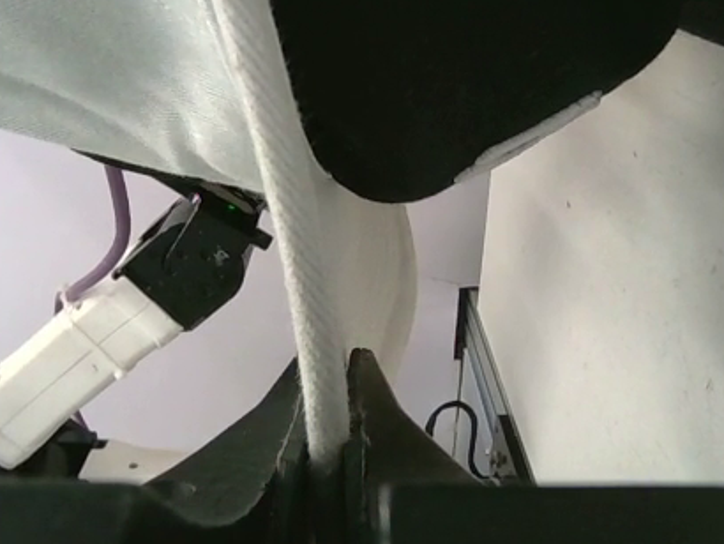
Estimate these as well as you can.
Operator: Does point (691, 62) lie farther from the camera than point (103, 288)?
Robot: No.
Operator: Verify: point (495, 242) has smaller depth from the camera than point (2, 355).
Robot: Yes.
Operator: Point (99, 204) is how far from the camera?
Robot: 775 millimetres.
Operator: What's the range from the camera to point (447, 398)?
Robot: 882 millimetres.
